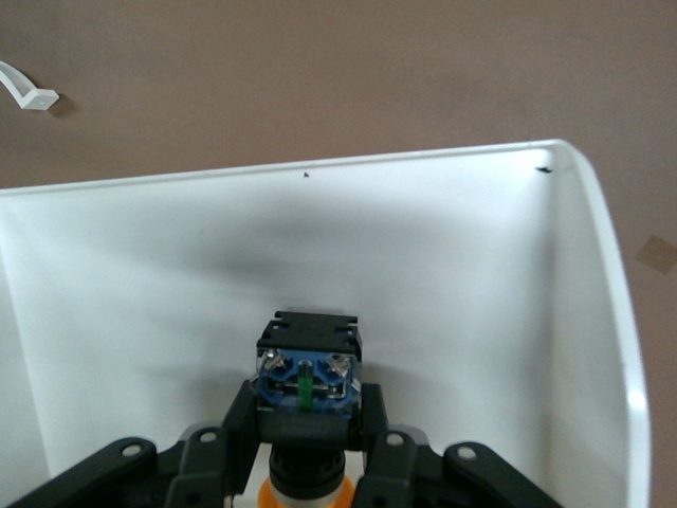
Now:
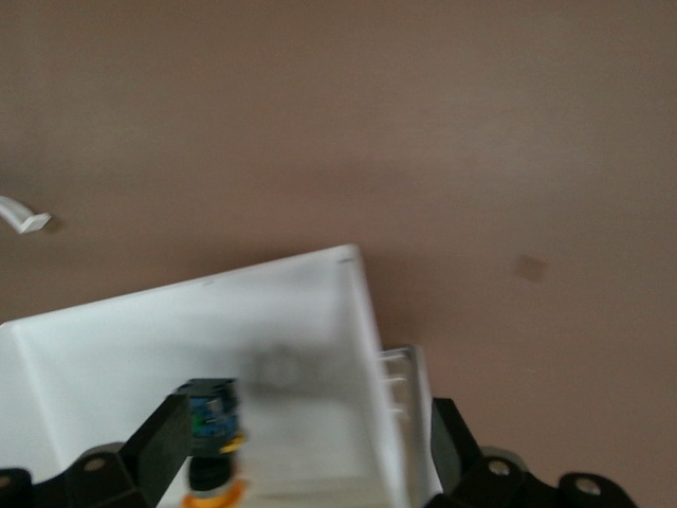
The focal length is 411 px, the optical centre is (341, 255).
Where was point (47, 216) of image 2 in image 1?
[54, 94]
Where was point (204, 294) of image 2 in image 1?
[299, 187]
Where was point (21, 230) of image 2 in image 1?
[22, 104]
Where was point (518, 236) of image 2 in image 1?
[653, 210]
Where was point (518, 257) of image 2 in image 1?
[646, 237]
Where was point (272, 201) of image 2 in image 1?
[346, 118]
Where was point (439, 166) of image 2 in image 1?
[571, 105]
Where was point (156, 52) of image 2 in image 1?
out of view
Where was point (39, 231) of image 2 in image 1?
[44, 111]
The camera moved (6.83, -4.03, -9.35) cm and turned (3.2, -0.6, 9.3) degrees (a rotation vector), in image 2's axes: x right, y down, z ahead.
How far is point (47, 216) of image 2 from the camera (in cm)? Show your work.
In image 1: (54, 94)
Lens distortion: small
With the camera's turn undone = (54, 94) rotated by (-3.2, 0.6, -9.3) degrees = (45, 167)
Shift in y = 167 − 216 = -49 px
Pixels from centre = 167 − 255 = -88 px
Depth = (focal length × move down − pixels from centre × move ahead) ÷ shift = (411 × (-4.03) − (-88) × (-9.35)) ÷ (-49) = (-1656.33 − 822.8) ÷ (-49) = -2479.13 ÷ (-49) = 50.6 cm
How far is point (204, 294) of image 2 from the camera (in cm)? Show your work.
In image 1: (299, 187)
Lens distortion: small
With the camera's turn undone = (299, 187) rotated by (-3.2, 0.6, -9.3) degrees = (295, 218)
Shift in x = 295 − 204 = 91 px
Pixels from centre = 295 − 341 = -46 px
Depth = (focal length × move right − pixels from centre × move ahead) ÷ shift = (411 × 6.83 − (-46) × (-9.35)) ÷ 91 = (2807.13 − 430.1) ÷ 91 = 2377.03 ÷ 91 = 26.1 cm
